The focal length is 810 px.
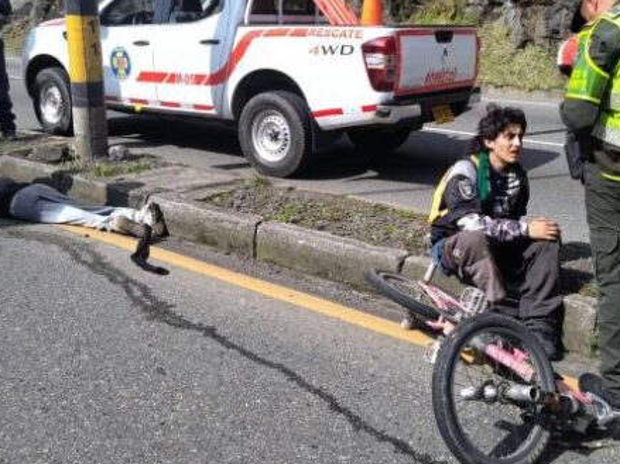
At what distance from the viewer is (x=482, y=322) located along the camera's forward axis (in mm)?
2875

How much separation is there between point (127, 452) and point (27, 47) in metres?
7.57

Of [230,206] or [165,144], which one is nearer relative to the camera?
[230,206]

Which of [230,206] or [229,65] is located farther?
[229,65]

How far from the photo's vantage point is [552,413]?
9.37ft

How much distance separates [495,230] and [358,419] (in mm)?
1064

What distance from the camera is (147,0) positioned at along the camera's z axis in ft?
27.1

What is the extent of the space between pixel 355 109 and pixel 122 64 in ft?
9.87

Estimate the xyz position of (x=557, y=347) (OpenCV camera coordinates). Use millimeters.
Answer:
(1120, 522, 3650)

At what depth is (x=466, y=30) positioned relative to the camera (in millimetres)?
7237

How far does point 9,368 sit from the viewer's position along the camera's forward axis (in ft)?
11.9

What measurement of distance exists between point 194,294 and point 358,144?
4453 mm

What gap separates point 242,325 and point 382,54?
3.18 meters

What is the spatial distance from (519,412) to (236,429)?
106 centimetres

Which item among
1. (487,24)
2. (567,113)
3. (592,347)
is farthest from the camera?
(487,24)

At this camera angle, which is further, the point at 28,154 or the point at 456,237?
the point at 28,154

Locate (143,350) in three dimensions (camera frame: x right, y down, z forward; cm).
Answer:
(-76, 54, 378)

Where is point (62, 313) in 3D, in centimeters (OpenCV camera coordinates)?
(-127, 42, 423)

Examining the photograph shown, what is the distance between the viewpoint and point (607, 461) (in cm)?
284

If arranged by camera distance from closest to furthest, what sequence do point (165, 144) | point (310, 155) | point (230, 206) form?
point (230, 206) → point (310, 155) → point (165, 144)

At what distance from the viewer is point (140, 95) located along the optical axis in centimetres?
838

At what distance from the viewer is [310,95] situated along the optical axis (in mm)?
6969

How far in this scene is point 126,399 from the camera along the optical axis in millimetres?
3314
